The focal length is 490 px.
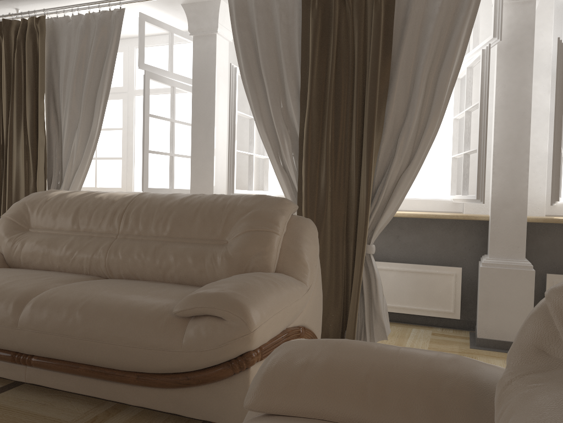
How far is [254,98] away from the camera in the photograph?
312cm

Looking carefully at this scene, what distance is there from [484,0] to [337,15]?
1165mm

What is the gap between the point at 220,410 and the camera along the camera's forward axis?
173 centimetres

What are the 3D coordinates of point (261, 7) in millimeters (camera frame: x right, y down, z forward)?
(-124, -1292, 3094)

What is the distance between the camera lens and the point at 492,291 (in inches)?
116

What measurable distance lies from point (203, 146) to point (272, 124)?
0.75 m

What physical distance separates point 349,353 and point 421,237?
2.57 meters

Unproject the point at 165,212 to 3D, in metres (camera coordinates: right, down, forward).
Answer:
(-0.60, 0.00, 2.53)

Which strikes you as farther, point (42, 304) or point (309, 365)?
point (42, 304)

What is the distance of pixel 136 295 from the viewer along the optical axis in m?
1.99

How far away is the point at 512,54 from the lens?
292 cm

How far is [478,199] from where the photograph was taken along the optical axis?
2.84 meters

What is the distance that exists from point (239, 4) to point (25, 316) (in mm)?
2246

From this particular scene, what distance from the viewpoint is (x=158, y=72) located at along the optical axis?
12.4ft

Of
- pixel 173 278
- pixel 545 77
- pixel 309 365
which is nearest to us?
pixel 309 365

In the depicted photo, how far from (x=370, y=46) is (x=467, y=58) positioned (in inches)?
33.5

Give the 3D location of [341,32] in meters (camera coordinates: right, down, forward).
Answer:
(0.35, -1.05, 2.86)

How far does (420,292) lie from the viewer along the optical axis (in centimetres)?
338

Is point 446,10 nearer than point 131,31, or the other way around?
point 446,10

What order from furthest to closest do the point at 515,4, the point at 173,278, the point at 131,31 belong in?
the point at 131,31 > the point at 515,4 > the point at 173,278

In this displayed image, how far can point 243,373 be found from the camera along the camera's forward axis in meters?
1.70

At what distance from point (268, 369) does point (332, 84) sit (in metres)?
2.13

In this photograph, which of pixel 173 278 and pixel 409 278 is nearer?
pixel 173 278
